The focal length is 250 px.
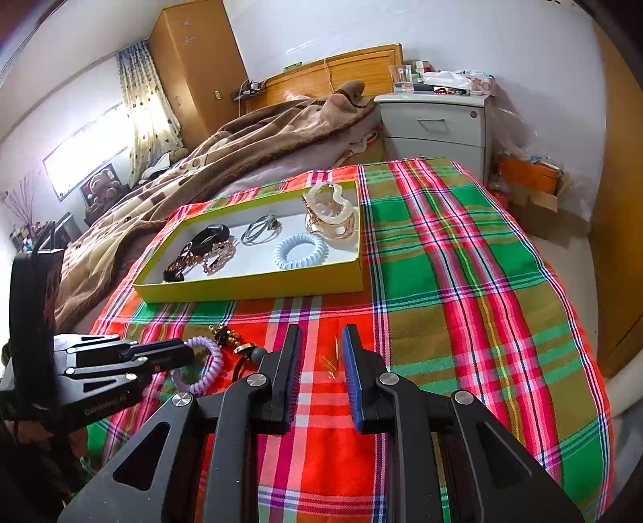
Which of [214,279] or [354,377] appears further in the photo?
[214,279]

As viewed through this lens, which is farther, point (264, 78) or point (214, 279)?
point (264, 78)

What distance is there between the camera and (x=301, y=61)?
4.145 ft

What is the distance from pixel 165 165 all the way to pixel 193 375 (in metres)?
2.506

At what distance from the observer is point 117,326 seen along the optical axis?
24.3 centimetres

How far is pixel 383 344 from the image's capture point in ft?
0.527

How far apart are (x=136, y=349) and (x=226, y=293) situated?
101mm

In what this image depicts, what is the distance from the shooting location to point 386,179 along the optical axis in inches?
13.12

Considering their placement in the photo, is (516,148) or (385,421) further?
(516,148)

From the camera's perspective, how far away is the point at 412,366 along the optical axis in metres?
0.144

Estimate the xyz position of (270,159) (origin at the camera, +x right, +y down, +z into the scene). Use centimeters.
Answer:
(-13.6, -30.8, 63.1)

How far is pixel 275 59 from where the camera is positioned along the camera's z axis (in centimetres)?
136.6

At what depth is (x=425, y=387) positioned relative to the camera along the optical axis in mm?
131

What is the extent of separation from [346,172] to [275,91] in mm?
1665

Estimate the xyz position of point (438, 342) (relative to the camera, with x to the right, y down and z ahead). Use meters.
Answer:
(0.081, 0.049, 0.150)

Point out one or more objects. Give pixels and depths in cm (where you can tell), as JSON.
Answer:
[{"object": "yellow-green tray", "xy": [257, 288], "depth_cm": 20.9}, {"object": "plaid cloth", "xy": [462, 282], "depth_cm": 17.7}, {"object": "purple spiral hair tie", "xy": [209, 362]}, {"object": "grey nightstand", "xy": [438, 125], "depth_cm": 65.5}, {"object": "blue spiral tie", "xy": [299, 252]}]

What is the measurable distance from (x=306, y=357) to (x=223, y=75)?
2328mm

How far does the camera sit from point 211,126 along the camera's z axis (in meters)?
1.666
